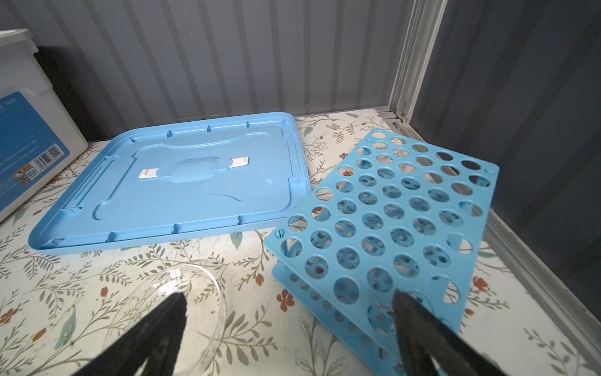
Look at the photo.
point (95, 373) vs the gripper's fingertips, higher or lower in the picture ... lower
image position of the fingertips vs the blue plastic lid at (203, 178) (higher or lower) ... lower
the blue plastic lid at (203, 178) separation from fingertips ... 25.4 cm
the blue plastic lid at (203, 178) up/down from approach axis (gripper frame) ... 4.5 cm down
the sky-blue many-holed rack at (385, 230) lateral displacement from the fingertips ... 7.7 cm to the right
